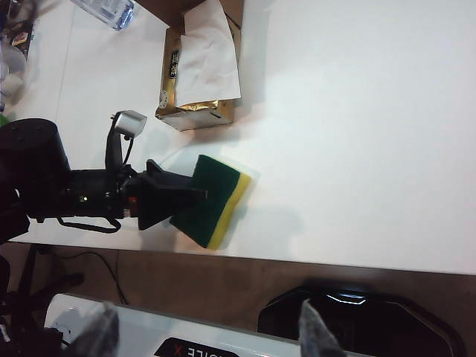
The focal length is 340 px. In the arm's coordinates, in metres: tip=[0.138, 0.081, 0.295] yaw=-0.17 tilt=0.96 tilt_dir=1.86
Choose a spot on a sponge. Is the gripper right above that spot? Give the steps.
Sponge: pixel (205, 222)
Spot straight below the gripper: (443, 281)
Gap right in the picture ≈ -0.202 m
Gap up in the picture ≈ 0.069 m
Picture right, in the arm's axes = (cos(yaw), sin(yaw)) = (cos(-0.17), sin(-0.17)) = (0.986, -0.169)
Picture up, in the arm's axes = (-sin(yaw), cos(yaw)) = (0.169, 0.986)
Move = gap right × picture right + gap up × picture up = -0.202 × (0.986, -0.169) + 0.069 × (0.169, 0.986) = (-0.188, 0.102) m
New position = tip + move = (0.138, 0.081) + (-0.188, 0.102) = (-0.050, 0.183) m
Length of the move = √((-0.188)² + 0.102²) = 0.214 m
Lined up (within 0.02 m)? 0.214 ≥ 0.02, so no
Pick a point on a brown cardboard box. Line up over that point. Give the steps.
Brown cardboard box: pixel (194, 115)
Spot straight below the gripper: (443, 281)
Gap right in the picture ≈ -0.213 m
Gap up in the picture ≈ 0.208 m
Picture right, in the arm's axes = (cos(yaw), sin(yaw)) = (cos(-0.17), sin(-0.17)) = (0.986, -0.169)
Picture up, in the arm's axes = (-sin(yaw), cos(yaw)) = (0.169, 0.986)
Move = gap right × picture right + gap up × picture up = -0.213 × (0.986, -0.169) + 0.208 × (0.169, 0.986) = (-0.175, 0.241) m
New position = tip + move = (0.138, 0.081) + (-0.175, 0.241) = (-0.037, 0.322) m
Length of the move = √((-0.175)² + 0.241²) = 0.298 m
Lined up before moving (within 0.02 m)? 0.298 ≥ 0.02, so no
